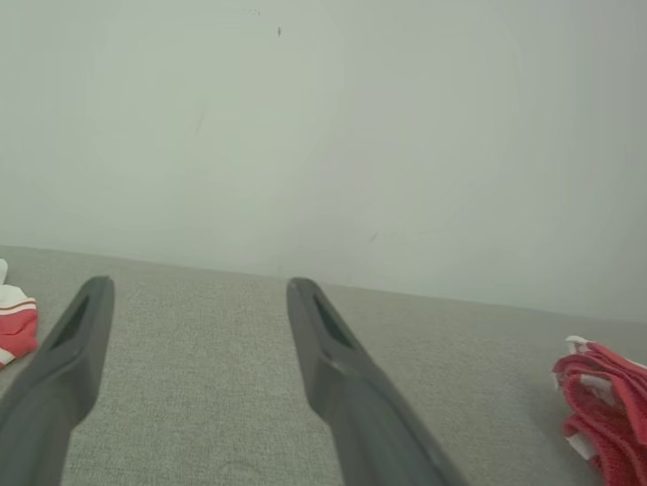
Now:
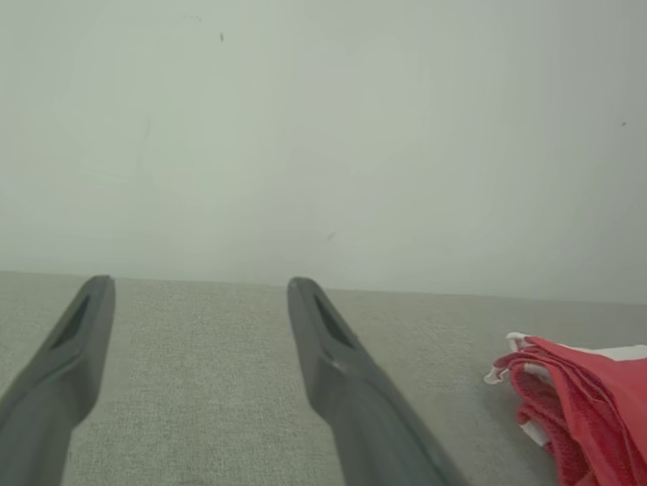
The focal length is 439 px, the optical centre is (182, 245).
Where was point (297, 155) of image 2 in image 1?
[346, 152]
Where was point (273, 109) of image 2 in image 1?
[325, 105]
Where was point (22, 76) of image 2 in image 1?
[79, 60]
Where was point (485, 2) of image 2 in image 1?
[553, 6]
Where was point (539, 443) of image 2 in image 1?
[585, 456]
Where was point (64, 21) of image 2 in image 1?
[123, 8]
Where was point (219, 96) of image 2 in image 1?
[272, 90]
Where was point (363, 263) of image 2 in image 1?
[404, 266]
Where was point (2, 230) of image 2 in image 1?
[48, 210]
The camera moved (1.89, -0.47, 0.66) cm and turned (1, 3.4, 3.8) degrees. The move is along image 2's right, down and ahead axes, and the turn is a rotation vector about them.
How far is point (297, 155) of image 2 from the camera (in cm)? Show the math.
Match in image 1: (346, 152)
Lens distortion: small
Corrected for the turn = (346, 152) rotated by (-1, -3.4, -3.8) degrees = (310, 152)
Shift in x = 310 − 297 = 13 px
Pixels from centre = 310 − 182 = 128 px
Depth = (focal length × move right − pixels from centre × move ahead) ÷ shift = (439 × 1.89 − 128 × 0.66) ÷ 13 = (829.71 − 84.48) ÷ 13 = 745.23 ÷ 13 = 57.3 cm
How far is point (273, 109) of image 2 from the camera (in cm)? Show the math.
Match in image 1: (325, 105)
Lens distortion: small
Corrected for the turn = (325, 105) rotated by (-1, -3.4, -3.8) degrees = (287, 108)
Shift in x = 287 − 273 = 14 px
Pixels from centre = 287 − 182 = 105 px
Depth = (focal length × move right − pixels from centre × move ahead) ÷ shift = (439 × 1.89 − 105 × 0.66) ÷ 14 = (829.71 − 69.3) ÷ 14 = 760.41 ÷ 14 = 54.3 cm
